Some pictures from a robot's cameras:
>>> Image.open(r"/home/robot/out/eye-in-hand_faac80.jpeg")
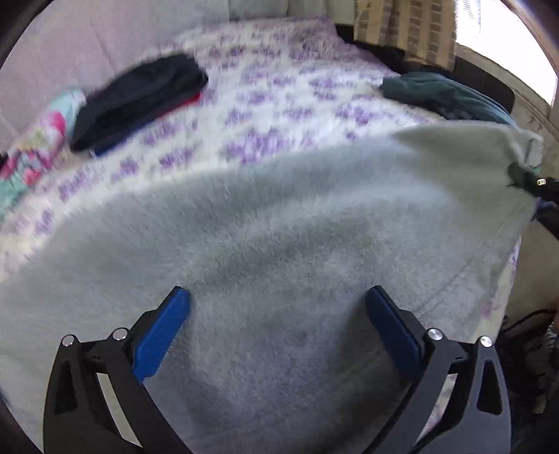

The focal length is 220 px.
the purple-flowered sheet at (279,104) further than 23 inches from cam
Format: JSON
{"result": false}
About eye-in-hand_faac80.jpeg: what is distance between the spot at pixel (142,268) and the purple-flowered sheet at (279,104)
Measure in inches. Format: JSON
{"result_in": 11.2}
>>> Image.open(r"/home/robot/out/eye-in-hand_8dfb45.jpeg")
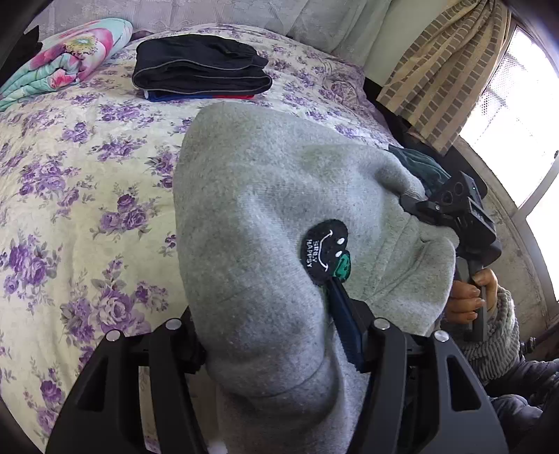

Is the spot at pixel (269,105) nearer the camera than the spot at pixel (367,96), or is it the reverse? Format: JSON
{"result": "spot at pixel (269,105)"}
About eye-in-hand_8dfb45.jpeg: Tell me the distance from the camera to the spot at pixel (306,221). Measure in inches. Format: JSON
{"result_in": 4.0}
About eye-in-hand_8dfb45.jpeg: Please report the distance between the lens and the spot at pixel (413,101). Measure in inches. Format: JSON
{"result_in": 24.1}
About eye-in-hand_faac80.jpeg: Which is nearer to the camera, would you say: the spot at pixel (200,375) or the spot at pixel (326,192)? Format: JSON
{"result": "spot at pixel (200,375)"}
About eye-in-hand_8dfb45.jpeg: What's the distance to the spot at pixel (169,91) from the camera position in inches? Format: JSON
{"result_in": 10.4}
